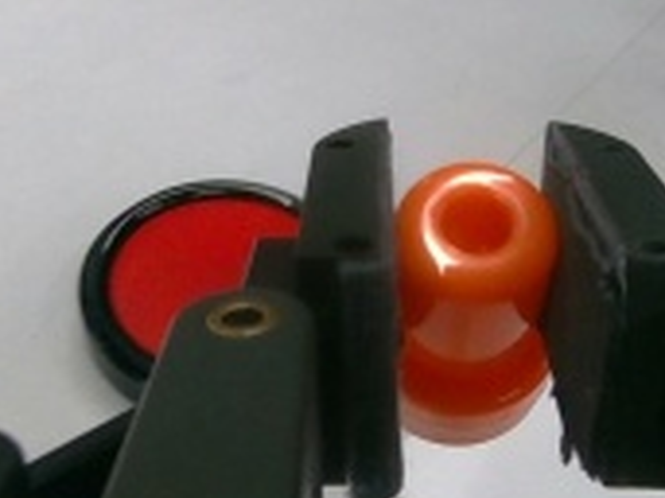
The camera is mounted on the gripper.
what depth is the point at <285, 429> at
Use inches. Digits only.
2.5
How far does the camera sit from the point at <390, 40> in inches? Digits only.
12.0
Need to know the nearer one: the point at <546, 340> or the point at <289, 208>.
point at <546, 340>
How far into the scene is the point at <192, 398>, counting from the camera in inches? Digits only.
2.6
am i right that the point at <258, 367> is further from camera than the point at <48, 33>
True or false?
False.
